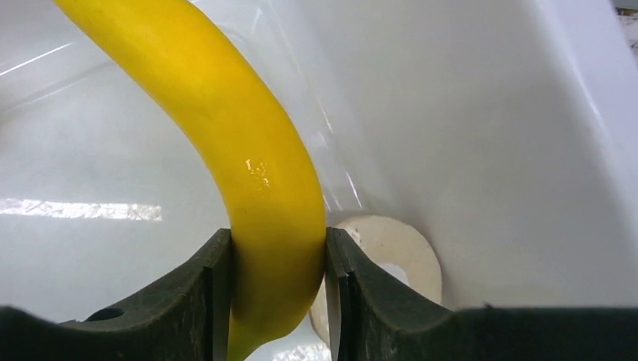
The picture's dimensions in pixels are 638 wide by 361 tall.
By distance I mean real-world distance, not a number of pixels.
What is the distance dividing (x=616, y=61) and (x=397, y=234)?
124 mm

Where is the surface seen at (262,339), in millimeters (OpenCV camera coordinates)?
(-20, 57, 138)

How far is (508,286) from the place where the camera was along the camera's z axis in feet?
0.559

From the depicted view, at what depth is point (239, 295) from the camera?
0.436ft

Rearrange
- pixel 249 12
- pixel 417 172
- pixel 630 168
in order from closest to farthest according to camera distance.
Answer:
1. pixel 630 168
2. pixel 417 172
3. pixel 249 12

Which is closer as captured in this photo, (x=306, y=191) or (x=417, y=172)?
(x=306, y=191)

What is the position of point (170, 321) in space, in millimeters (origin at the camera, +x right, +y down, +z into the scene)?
(-26, 24, 66)

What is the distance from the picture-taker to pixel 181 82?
112 millimetres

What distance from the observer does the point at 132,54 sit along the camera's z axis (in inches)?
4.38

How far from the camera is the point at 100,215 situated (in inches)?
8.23

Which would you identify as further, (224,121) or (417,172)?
(417,172)

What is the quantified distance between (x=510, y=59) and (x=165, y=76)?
99 mm

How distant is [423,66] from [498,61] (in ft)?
0.114

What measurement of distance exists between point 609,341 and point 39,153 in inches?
9.68

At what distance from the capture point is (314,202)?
13.0 centimetres

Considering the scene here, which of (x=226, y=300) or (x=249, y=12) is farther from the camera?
(x=249, y=12)

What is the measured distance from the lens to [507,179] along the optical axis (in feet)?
0.460

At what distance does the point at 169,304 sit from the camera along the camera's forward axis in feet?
0.251

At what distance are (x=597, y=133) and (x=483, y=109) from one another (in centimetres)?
3.5

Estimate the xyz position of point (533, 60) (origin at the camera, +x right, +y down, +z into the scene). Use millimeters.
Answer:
(57, -32, 109)

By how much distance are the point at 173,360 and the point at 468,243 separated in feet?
0.495

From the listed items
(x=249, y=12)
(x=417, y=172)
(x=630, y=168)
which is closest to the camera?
(x=630, y=168)

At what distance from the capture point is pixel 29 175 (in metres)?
0.202
